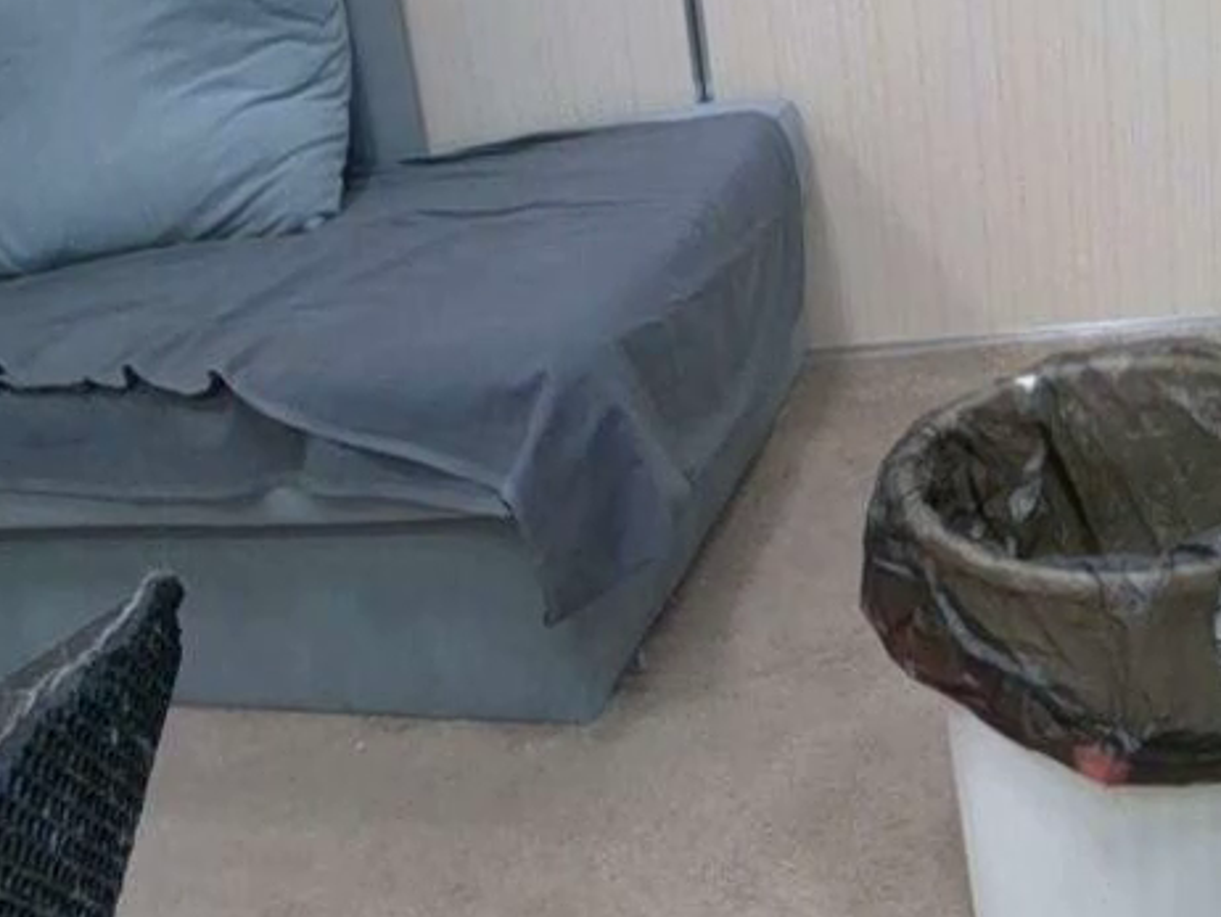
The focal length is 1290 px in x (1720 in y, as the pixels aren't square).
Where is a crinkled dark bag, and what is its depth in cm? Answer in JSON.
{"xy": [1055, 516], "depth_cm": 85.2}
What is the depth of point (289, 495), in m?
1.16
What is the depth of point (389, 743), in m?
1.18
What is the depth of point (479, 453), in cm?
107.0
